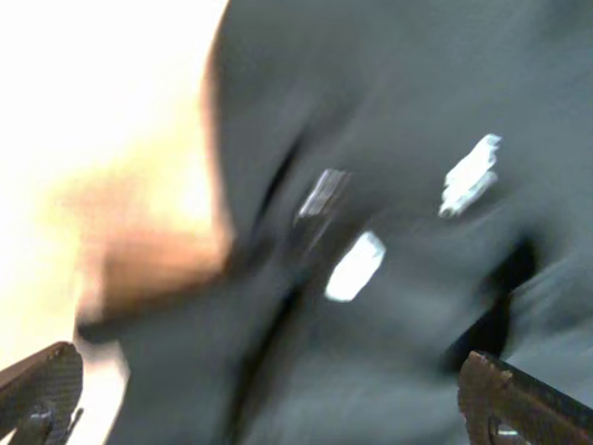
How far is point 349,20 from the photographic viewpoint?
0.563 ft

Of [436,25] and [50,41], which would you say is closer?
[50,41]

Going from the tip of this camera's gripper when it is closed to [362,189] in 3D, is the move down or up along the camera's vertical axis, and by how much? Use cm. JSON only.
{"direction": "up", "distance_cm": 5.0}

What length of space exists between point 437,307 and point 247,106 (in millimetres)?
138

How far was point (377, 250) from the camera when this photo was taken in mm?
200

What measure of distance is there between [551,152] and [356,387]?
0.504ft

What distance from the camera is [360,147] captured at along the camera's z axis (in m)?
0.19

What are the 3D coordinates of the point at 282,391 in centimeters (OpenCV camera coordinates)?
(-0.8, 8.8, 20.8)

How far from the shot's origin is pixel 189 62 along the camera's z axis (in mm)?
166

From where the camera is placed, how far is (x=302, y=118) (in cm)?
17.9

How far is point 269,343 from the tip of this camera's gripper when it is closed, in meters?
0.11

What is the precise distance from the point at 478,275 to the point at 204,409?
0.16 metres

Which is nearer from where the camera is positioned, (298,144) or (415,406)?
(298,144)

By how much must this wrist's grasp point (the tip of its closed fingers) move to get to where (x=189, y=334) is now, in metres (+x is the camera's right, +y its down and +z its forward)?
(-0.046, 0.021, 0.099)

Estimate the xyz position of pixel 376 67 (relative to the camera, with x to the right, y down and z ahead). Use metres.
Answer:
(0.035, -0.069, 0.180)

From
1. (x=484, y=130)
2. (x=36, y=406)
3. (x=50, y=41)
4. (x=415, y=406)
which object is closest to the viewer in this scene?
(x=36, y=406)

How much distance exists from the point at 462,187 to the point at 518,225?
39mm

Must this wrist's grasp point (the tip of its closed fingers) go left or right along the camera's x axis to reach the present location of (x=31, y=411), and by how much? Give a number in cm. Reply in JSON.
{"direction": "left", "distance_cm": 4.5}

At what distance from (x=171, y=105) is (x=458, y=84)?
13.0cm

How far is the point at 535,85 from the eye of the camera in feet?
0.63

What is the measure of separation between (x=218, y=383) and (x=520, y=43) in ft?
0.70

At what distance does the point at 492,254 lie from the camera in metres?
0.21

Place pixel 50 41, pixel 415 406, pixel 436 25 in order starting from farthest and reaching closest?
1. pixel 415 406
2. pixel 436 25
3. pixel 50 41

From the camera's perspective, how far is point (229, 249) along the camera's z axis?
0.19 metres

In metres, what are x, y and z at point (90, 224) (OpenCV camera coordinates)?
(-0.093, 0.001, 0.175)

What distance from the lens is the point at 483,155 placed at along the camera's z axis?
0.656ft

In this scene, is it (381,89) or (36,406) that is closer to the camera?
(36,406)
